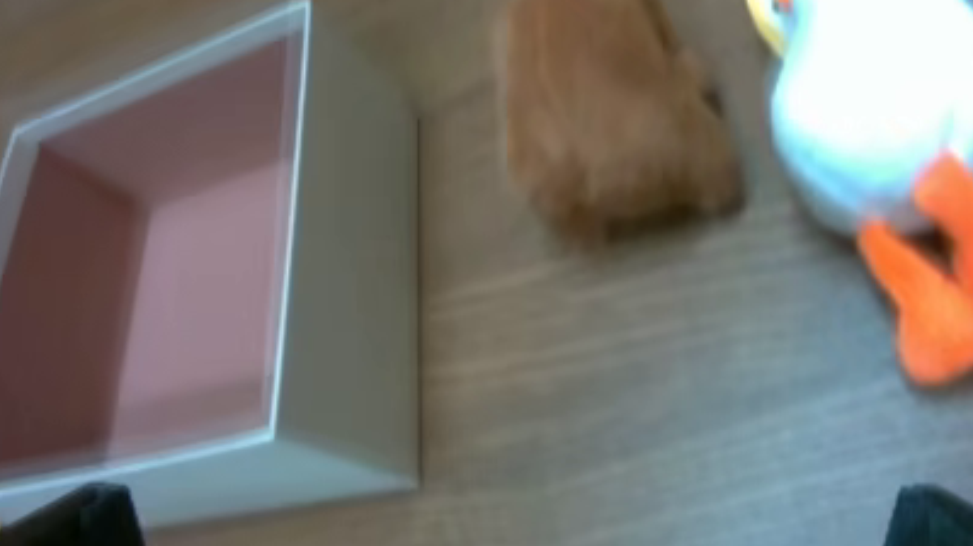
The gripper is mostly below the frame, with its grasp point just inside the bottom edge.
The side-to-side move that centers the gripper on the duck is 12 cm right.
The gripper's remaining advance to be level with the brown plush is 19 cm.
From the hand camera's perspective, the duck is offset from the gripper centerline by 1 cm up.
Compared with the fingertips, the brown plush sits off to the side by 4 cm right.
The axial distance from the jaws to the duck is 15 cm.
